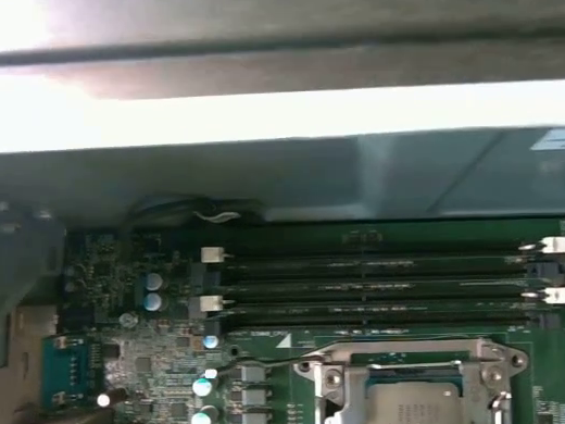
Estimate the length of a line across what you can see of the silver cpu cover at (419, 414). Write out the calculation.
Real span ≈ 8.3 cm
Endpoints: (315, 410), (510, 419)
Span in pixels = √((510 − 315)² + (419 − 410)²) = 195 px
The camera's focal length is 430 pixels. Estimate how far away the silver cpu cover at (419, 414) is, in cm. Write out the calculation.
Distance = focal length × real span ÷ span in pixels = 430 × 8.3 ÷ 195 = 18.3 cm
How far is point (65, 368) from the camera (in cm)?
19.3
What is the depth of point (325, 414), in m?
0.19
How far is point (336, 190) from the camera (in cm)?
15.6
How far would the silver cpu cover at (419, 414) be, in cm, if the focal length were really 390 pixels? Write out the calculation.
Distance = focal length × real span ÷ span in pixels = 390 × 8.3 ÷ 195 = 16.6 cm
